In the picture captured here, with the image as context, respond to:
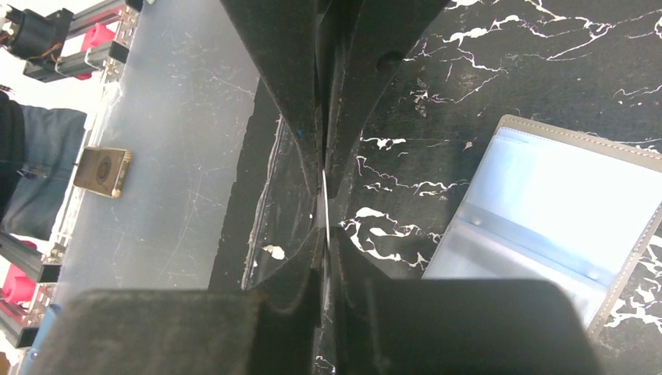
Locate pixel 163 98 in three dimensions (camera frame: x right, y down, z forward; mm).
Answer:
(-263, -144, 526)

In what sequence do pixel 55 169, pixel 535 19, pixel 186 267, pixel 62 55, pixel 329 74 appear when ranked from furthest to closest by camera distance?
pixel 55 169
pixel 62 55
pixel 186 267
pixel 535 19
pixel 329 74

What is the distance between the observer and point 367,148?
1.015 feet

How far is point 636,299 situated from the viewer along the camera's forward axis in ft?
0.11

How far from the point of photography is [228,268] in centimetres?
36.8

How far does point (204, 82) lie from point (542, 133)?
16.63 inches

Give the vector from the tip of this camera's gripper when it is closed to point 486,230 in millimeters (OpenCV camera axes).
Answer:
(108, 8, 81)

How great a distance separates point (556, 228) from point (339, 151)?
16.3 cm

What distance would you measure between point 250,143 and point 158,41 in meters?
0.34

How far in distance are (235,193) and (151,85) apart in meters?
0.31

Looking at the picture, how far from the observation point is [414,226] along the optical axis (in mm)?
270

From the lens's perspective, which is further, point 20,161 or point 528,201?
point 20,161

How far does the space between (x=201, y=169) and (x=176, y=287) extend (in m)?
0.15

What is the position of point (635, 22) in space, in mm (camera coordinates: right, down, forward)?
(200, -111, 221)

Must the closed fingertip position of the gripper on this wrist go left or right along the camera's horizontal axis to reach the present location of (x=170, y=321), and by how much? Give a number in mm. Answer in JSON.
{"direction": "left", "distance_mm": 18}

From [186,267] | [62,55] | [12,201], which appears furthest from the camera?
[12,201]

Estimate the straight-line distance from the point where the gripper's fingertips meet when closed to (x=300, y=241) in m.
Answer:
0.18

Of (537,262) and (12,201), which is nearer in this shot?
(537,262)

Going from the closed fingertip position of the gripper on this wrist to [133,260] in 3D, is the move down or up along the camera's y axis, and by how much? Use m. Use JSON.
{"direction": "down", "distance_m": 0.079}

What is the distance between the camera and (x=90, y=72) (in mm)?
725

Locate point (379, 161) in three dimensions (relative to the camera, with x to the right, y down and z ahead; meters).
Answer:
(0.042, -0.026, 0.300)

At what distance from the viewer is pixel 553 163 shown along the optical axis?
0.21 m

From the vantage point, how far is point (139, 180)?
0.51m

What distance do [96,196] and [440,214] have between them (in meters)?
0.58

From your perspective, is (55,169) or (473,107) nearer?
(473,107)

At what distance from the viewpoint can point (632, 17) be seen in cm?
22.2

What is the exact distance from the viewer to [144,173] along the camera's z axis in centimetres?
50.6
